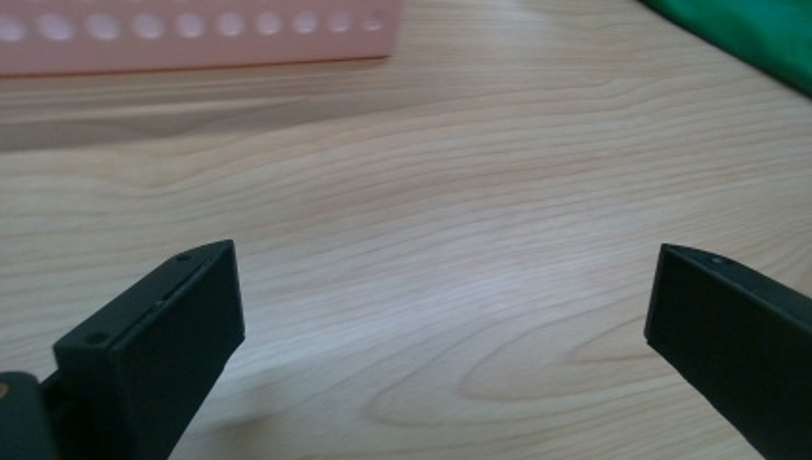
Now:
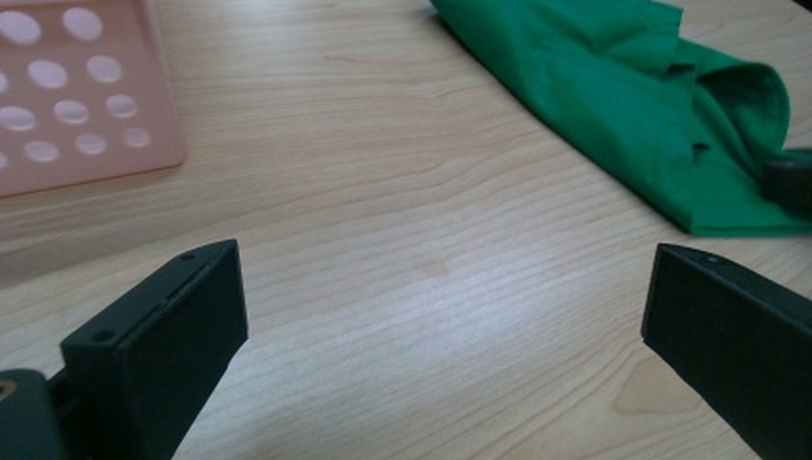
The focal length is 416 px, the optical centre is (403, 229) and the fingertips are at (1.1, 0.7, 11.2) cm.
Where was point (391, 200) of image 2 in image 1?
[569, 104]
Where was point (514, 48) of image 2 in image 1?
out of view
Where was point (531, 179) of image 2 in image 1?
[694, 102]
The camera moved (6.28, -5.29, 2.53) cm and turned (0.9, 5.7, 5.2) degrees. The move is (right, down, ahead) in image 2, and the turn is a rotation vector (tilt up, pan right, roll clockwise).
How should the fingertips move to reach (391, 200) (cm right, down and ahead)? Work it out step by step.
In image 1: (569, 104)
Lens distortion: small
Corrected for the turn = (569, 104) rotated by (-0.9, -5.7, -5.2) degrees = (511, 103)
Shift in x = 511 - 391 = 120 px
Pixels from centre = 511 - 403 = 108 px
Depth = (focal length * move right - pixels from centre * move ahead) / shift = (416 * 6.28 - 108 * 2.53) / 120 = (2612.48 - 273.24) / 120 = 2339.24 / 120 = 19.5 cm
Right of the camera = (x - centre x) * depth / focal length = (391 - 403) * 19.5 / 416 = -0.6 cm
Down from the camera = (y - centre y) * depth / focal length = (200 - 229) * 19.5 / 416 = -1.4 cm
Offset = (right, down, depth) - fingertips = (-0.6, -1.4, 19.5) - (1.1, 0.7, 11.2) = (-1.7, -2.1, 8.3) cm
Is that point where the fingertips would close? no
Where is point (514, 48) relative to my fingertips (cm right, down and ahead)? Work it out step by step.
In image 1: out of view, so can't triangulate
Depth ≈ 25.3 cm
Right of the camera = (x - centre x) * depth / focal length = (514 - 403) * 25.3 / 416 = 6.8 cm
Down from the camera = (y - centre y) * depth / focal length = (48 - 229) * 25.3 / 416 = -11.0 cm
Offset = (right, down, depth) - fingertips = (6.8, -11.0, 25.3) - (1.1, 0.7, 11.2) = (5.7, -11.7, 14.1) cm
Is that point where the fingertips would close? no
